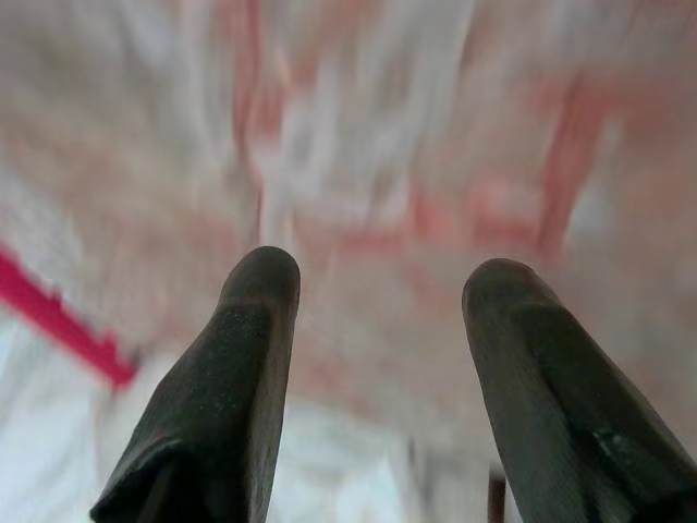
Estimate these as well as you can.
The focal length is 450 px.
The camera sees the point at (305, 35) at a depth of 160 mm.
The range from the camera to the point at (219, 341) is 64 mm.
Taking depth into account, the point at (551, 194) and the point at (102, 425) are 1173 mm apart.
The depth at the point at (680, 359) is 217 mm.
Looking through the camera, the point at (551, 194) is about 170 mm away.
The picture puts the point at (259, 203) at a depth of 257 mm.
